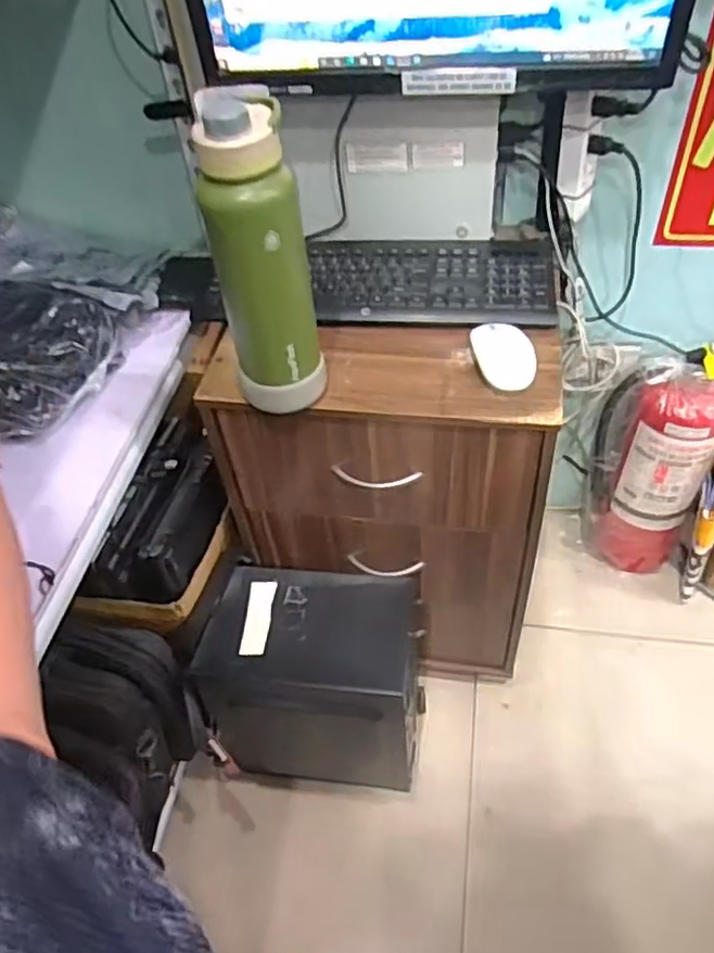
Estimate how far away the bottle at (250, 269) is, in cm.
65.4
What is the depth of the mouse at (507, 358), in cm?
76.4
